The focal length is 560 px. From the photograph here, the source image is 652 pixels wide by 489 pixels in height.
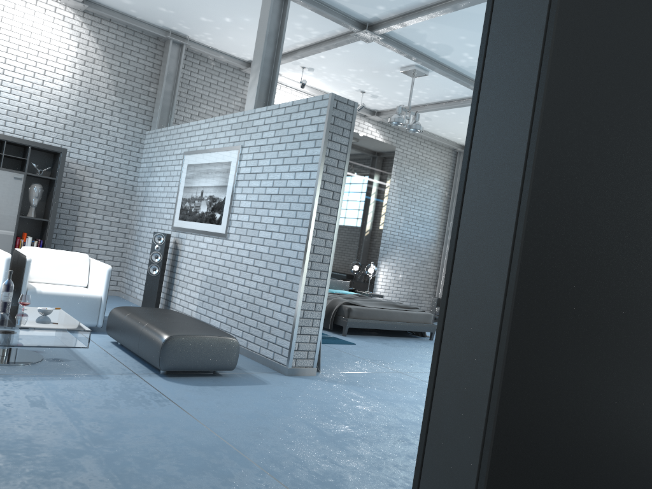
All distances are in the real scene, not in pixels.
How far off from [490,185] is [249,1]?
23.4 feet

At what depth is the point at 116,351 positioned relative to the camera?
482 centimetres

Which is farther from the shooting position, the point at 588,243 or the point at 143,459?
the point at 143,459

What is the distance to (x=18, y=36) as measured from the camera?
7.36 m

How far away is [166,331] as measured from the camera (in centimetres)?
426

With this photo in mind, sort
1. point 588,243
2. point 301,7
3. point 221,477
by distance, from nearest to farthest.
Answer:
point 588,243, point 221,477, point 301,7

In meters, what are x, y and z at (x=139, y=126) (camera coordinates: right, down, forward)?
(-2.78, -1.76, 8.42)

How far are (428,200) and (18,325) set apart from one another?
9757 mm

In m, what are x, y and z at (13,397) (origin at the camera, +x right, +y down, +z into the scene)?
(-1.79, 0.88, 3.23)

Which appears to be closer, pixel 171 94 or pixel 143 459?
pixel 143 459

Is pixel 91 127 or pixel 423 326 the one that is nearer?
pixel 91 127

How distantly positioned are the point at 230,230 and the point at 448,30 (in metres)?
3.57

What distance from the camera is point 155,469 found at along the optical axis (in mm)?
2572

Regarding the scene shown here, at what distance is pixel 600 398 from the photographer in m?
0.55

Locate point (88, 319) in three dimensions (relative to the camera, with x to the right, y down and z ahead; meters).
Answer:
(-2.26, 0.71, 5.37)

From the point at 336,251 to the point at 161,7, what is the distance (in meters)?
5.20

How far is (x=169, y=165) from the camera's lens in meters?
7.61

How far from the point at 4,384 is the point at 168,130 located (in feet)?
16.4

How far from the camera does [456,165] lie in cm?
1276

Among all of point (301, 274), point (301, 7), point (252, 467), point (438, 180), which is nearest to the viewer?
point (252, 467)

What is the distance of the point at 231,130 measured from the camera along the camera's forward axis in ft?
20.8

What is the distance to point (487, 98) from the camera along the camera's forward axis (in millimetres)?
495

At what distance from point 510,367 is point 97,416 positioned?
316cm
